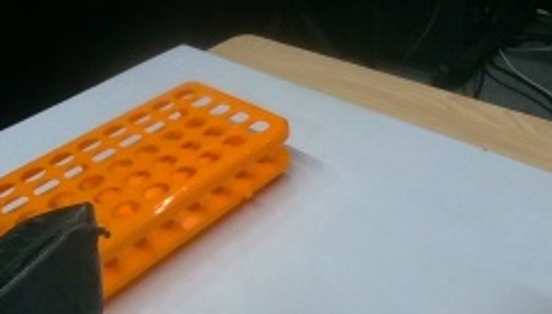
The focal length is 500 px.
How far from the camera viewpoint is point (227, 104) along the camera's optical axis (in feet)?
1.30

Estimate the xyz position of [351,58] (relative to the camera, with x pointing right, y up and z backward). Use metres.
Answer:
(0.244, 0.315, -1.632)

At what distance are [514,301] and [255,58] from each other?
1.425ft

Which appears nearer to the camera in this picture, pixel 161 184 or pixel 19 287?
pixel 19 287

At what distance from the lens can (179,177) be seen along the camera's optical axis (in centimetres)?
33.1

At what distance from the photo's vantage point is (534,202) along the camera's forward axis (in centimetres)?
33.1

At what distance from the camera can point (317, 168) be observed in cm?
39.3

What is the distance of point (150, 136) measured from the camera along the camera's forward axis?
0.37 m

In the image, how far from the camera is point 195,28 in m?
1.47

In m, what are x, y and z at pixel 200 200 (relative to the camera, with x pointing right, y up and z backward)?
(-0.051, -0.030, -0.335)

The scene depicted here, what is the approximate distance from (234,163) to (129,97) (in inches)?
9.62

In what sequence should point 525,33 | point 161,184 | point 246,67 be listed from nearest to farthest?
point 161,184 < point 246,67 < point 525,33

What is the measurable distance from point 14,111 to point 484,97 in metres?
1.36

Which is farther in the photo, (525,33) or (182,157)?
(525,33)

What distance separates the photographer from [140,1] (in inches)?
51.14

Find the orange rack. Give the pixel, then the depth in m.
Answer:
(143, 168), 0.338 m

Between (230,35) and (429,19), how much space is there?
2.001ft

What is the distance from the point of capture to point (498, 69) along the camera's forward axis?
69.72 inches
